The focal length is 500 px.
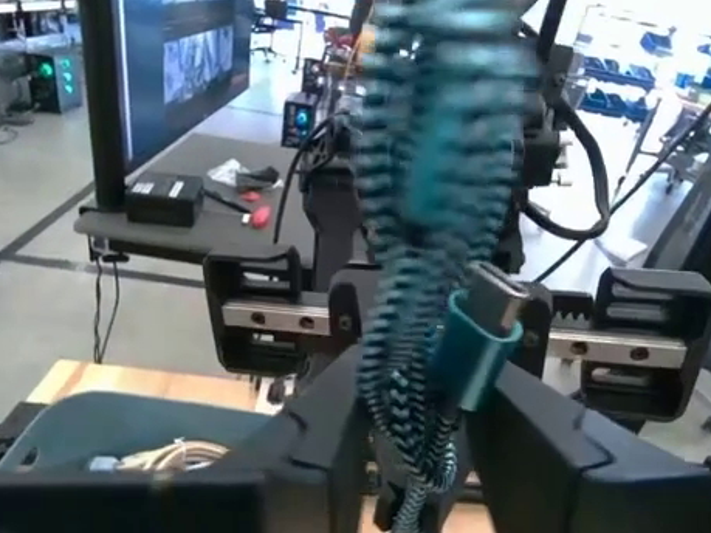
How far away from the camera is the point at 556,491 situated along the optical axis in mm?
62

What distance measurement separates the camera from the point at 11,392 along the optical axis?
170.3 centimetres

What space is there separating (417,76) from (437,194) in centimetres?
1.5

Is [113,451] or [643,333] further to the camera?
[113,451]

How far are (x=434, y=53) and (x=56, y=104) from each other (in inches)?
191.54

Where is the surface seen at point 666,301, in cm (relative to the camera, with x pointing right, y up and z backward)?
(11.2, -1.2, -17.6)

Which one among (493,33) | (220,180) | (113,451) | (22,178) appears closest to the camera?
(493,33)

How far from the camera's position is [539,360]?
0.169 meters

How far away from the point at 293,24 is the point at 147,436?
370.6 cm

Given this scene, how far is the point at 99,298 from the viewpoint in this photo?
2210 millimetres

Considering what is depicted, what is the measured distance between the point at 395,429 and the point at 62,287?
256.1 cm

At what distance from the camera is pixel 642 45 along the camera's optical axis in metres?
3.437

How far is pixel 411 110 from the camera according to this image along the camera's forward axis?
65 millimetres

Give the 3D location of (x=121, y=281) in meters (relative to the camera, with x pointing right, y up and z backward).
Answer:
(-1.089, -0.069, -2.352)

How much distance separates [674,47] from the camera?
3.365 metres

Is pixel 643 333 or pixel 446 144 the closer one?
pixel 446 144

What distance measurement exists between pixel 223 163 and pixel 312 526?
1148 mm

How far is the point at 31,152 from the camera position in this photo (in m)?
3.534

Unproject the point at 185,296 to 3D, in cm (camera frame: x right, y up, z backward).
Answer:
(-78.4, -14.0, -232.4)

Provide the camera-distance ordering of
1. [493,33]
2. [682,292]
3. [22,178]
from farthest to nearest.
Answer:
[22,178], [682,292], [493,33]

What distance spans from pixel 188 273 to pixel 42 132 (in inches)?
92.84

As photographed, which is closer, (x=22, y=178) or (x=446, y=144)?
(x=446, y=144)

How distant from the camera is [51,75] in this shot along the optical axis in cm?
396.3
